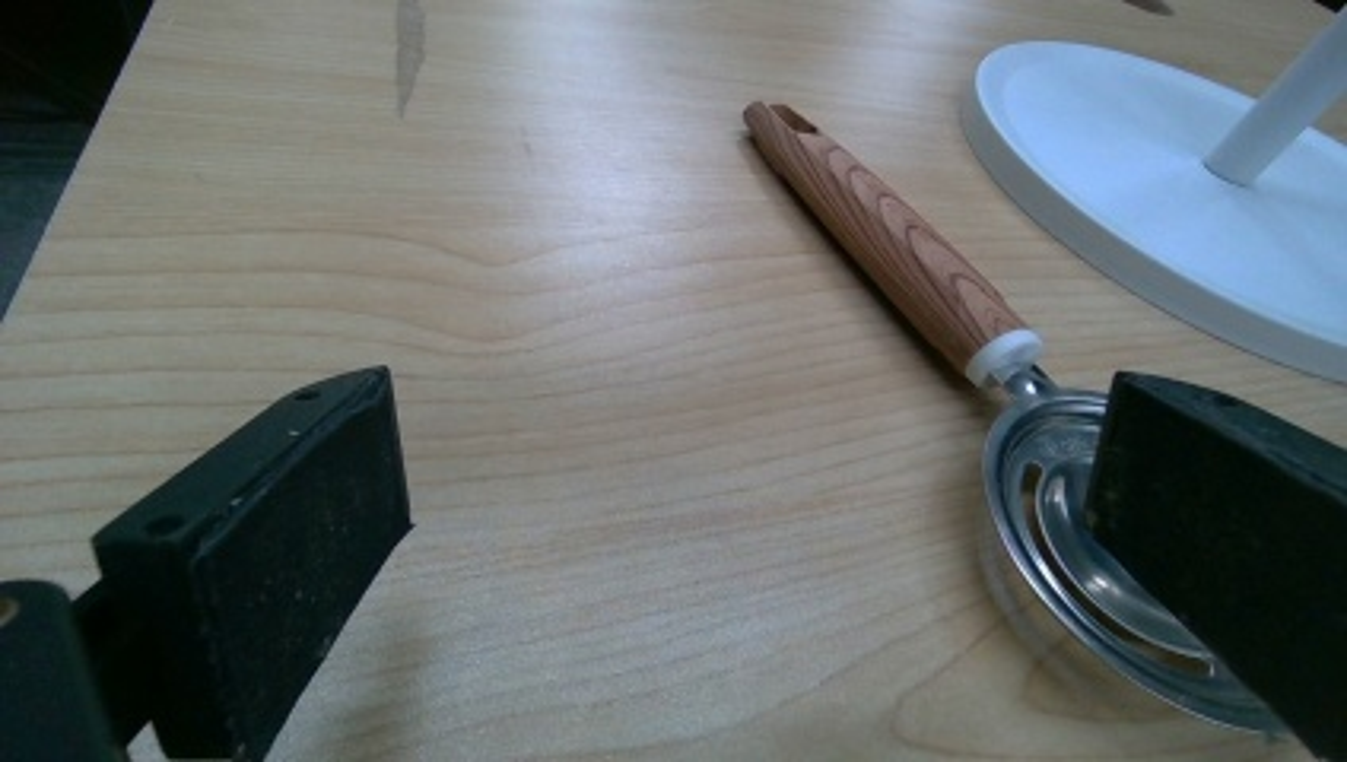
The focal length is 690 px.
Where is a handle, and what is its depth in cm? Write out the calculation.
Pixel: (941, 293)
Opposite edges: (861, 264), (913, 212)
Size in the image = √((913 - 861)² + (264 - 212)²) = 74 px
Physical size ≈ 1.9 cm
Distance from the camera = focal length × physical size / size in the image = 690 × 1.9 / 74 = 17.7 cm
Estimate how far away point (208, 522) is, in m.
0.055
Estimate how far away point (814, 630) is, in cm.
12.2
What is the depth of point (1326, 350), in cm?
20.2
